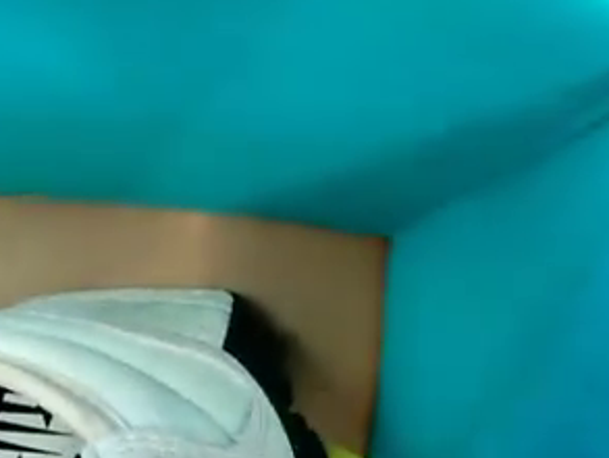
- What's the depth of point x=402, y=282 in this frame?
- Approximately 14.5 cm.
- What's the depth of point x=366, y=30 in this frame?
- Approximately 5.1 cm.
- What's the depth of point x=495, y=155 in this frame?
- Approximately 8.0 cm.
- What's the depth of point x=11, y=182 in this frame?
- Approximately 12.7 cm.
